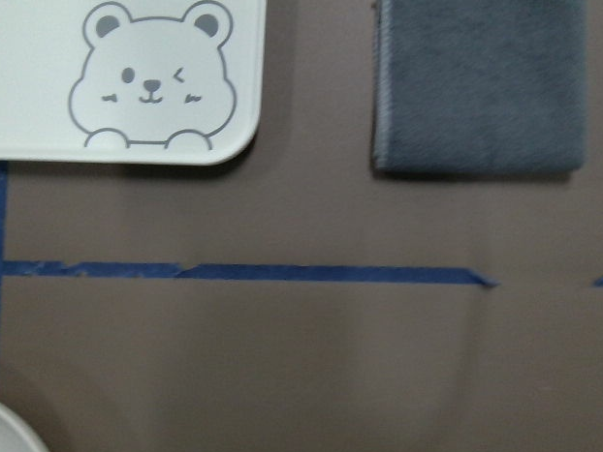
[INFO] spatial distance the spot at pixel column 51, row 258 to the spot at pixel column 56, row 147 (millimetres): 73
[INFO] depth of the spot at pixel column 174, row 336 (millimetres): 283
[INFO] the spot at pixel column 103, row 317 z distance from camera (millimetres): 288
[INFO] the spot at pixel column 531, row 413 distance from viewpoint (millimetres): 262
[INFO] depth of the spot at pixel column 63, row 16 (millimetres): 301
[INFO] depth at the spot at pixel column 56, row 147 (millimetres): 294
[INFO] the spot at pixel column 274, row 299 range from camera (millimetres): 279
